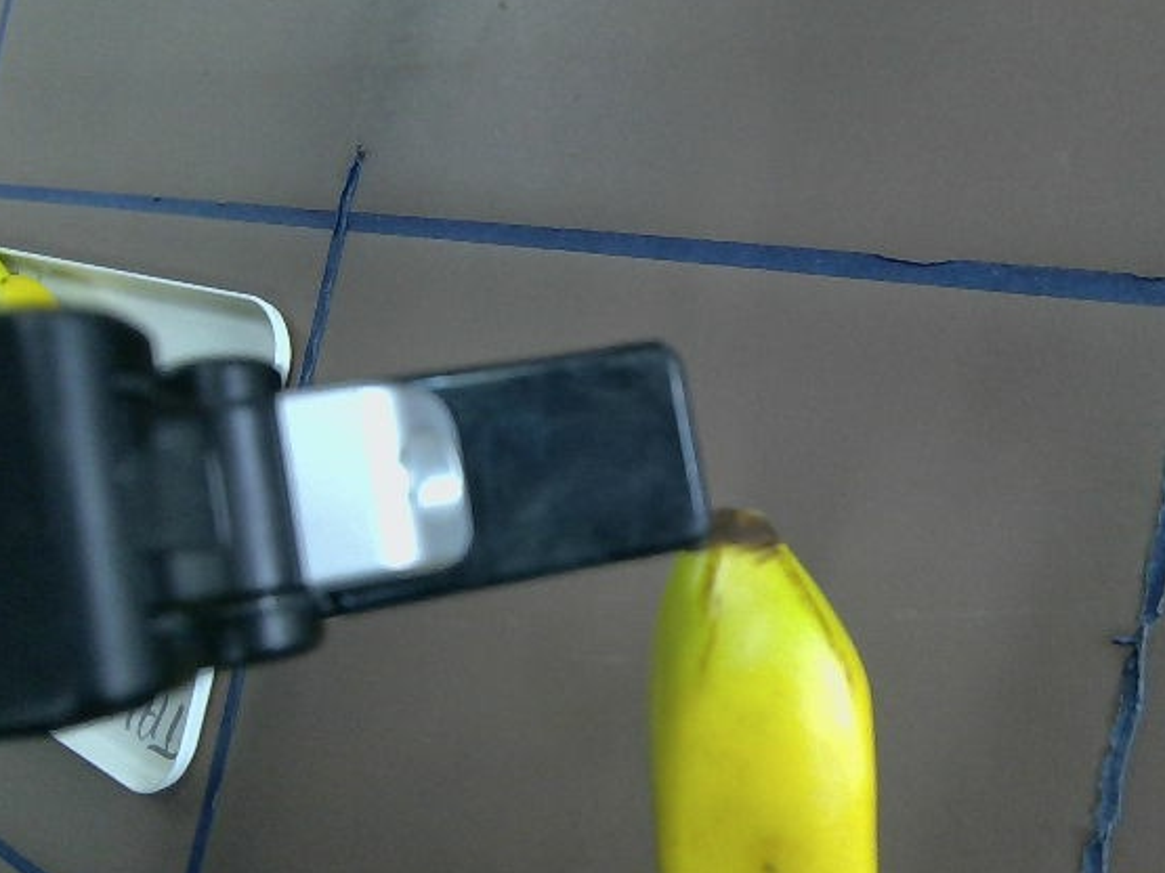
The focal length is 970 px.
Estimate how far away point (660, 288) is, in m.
0.40
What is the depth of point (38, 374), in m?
0.08
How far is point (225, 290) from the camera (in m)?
0.52
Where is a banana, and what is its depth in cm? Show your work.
Pixel: (765, 754)
Opposite edges: (651, 753), (876, 753)
Span in pixels = 876 - 651 = 225 px
Real span ~ 2.7 cm
Depth = focal length * real span / span in pixels = 970 * 2.7 / 225 = 11.6 cm
